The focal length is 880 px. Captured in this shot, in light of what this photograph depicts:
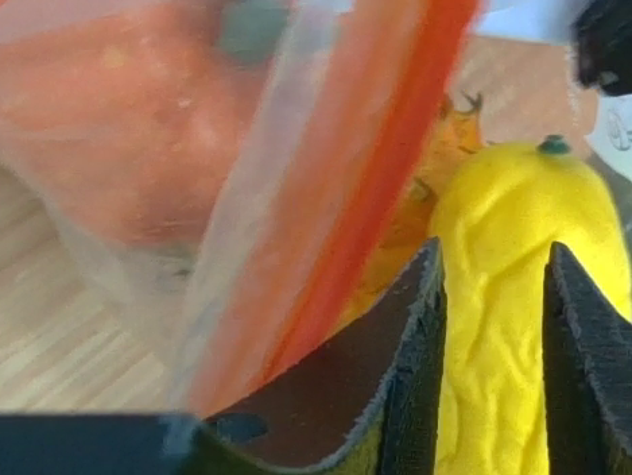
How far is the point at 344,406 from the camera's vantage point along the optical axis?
0.277 feet

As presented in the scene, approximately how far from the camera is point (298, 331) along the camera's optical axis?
12.5cm

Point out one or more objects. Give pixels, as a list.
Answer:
- zip strip (373, 84)

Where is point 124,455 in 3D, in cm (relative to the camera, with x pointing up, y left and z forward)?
(-0.8, 0.7, 3.6)

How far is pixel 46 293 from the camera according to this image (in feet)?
1.10

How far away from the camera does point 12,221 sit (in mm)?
331

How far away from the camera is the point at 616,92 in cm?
10.6

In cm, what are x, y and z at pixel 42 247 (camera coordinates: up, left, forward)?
(-0.2, 9.3, 33.4)

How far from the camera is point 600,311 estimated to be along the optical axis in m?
0.11

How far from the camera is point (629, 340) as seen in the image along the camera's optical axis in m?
0.10

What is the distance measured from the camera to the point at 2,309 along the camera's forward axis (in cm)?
33.0
